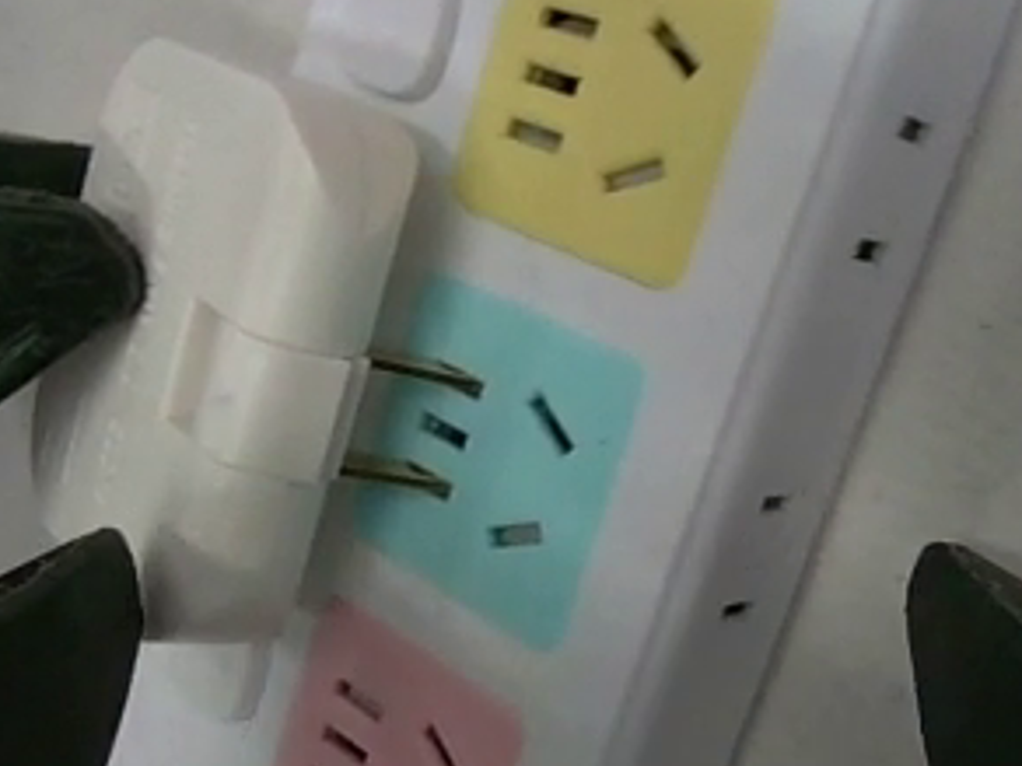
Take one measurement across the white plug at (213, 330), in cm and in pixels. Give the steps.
Actual size ≈ 6.1 cm
Edges: (145, 607), (275, 85)
Size in pixels = √((275 − 145)² + (607 − 85)²) = 538 px
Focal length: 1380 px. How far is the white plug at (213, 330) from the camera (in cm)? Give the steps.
Depth = focal length × actual size / size in pixels = 1380 × 6.1 / 538 = 15.6 cm
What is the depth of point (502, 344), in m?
0.15
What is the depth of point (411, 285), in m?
0.16
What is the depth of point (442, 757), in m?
0.16
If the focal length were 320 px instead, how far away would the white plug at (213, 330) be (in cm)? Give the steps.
Depth = focal length × actual size / size in pixels = 320 × 6.1 / 538 = 3.6 cm
